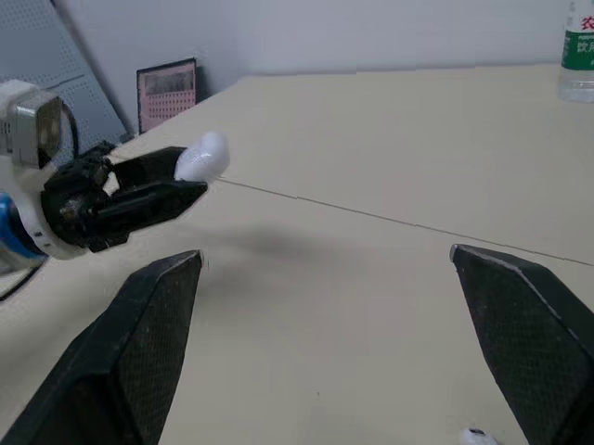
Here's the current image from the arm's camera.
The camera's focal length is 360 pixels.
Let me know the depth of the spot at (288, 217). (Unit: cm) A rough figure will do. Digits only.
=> 36
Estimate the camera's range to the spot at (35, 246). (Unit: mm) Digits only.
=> 251
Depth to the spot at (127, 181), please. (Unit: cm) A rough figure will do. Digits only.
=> 28
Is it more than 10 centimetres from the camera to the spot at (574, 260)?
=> yes
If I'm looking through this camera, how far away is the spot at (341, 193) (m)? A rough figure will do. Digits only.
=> 0.38
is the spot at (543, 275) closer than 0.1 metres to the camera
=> yes
